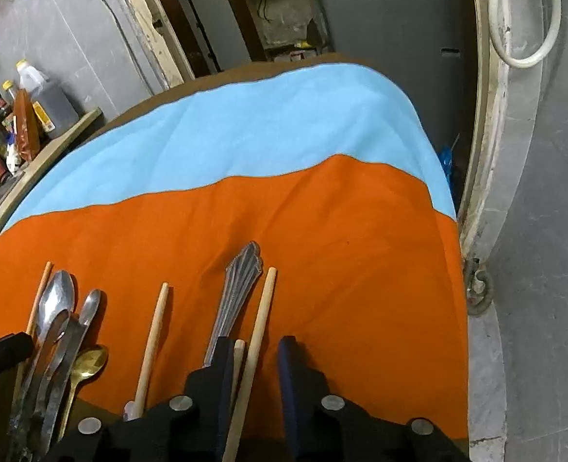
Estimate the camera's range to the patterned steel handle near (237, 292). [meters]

0.142 meters

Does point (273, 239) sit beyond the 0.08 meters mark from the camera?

yes

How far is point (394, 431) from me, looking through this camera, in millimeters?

66 millimeters

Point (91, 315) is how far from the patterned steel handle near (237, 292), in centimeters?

9.4 centimeters

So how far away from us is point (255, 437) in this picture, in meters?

0.095 meters

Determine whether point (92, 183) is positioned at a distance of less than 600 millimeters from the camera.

yes

